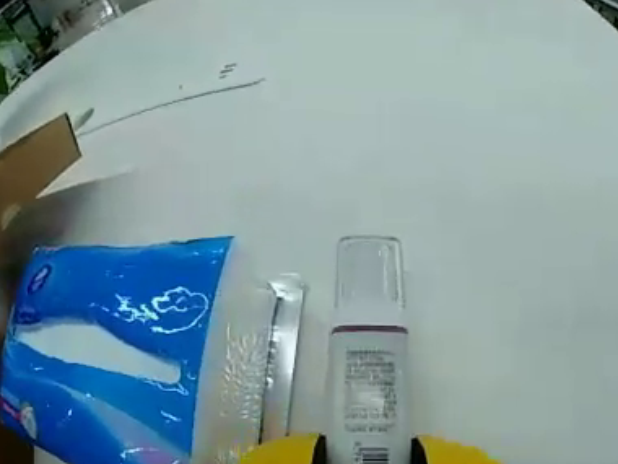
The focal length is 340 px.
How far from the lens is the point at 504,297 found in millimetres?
130

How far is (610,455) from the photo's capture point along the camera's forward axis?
78 mm

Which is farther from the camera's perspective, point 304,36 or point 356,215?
point 304,36

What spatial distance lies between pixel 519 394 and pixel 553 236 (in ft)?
0.267

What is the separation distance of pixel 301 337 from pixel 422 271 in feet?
0.198

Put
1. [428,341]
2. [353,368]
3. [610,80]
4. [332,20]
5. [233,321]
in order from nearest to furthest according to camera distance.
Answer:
1. [353,368]
2. [428,341]
3. [233,321]
4. [610,80]
5. [332,20]

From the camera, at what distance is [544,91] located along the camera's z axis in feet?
0.657

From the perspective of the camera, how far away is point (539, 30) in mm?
261

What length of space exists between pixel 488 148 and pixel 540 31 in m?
0.232

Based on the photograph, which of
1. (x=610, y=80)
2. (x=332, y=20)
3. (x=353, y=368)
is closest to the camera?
(x=353, y=368)

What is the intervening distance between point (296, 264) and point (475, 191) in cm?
9.8

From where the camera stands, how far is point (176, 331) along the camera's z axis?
0.152 m

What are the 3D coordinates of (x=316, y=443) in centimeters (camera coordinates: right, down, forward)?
(0.1, 6.2, 8.7)

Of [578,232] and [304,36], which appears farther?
[304,36]

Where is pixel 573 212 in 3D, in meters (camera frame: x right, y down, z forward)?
(0.139, -0.016, 0.144)

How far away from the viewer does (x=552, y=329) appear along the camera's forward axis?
0.382ft

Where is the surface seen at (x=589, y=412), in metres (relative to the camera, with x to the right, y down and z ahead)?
(0.116, 0.072, 0.092)

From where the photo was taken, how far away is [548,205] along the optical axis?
0.489ft

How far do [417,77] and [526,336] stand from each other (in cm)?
19.1

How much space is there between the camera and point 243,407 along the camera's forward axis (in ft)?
0.420

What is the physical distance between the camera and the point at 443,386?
0.383ft

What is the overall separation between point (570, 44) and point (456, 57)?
0.158 metres

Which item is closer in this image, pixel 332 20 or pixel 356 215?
pixel 356 215
